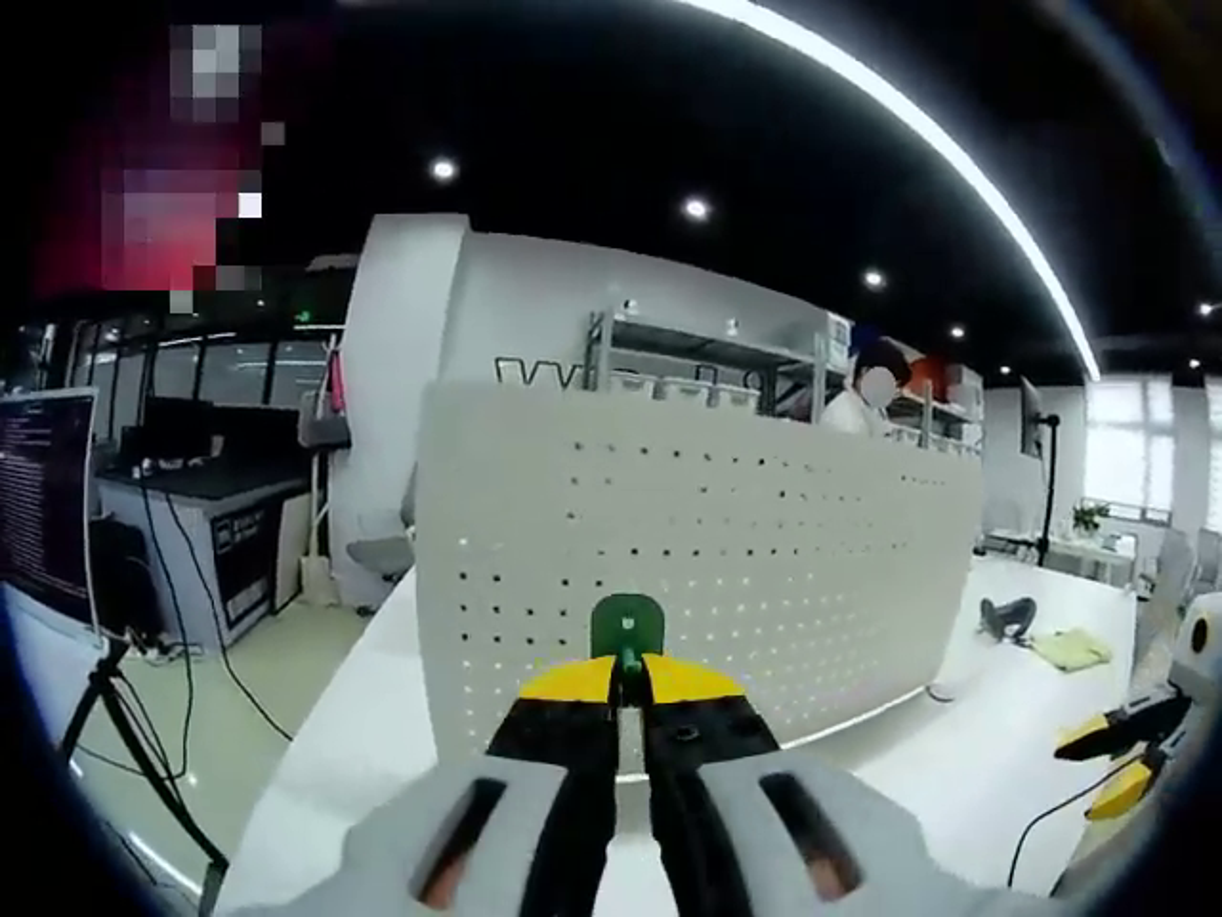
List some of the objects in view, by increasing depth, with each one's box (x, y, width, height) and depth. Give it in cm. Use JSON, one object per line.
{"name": "white pegboard", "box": [416, 384, 565, 376], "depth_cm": 35.1}
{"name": "gray chair", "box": [348, 472, 68, 111], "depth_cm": 175.5}
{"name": "metal shelving unit", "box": [582, 309, 398, 140], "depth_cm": 207.9}
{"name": "white storage bin", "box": [609, 371, 48, 28], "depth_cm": 221.9}
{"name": "white storage bin", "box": [655, 376, 59, 31], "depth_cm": 225.4}
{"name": "white storage bin", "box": [712, 384, 48, 29], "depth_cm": 235.2}

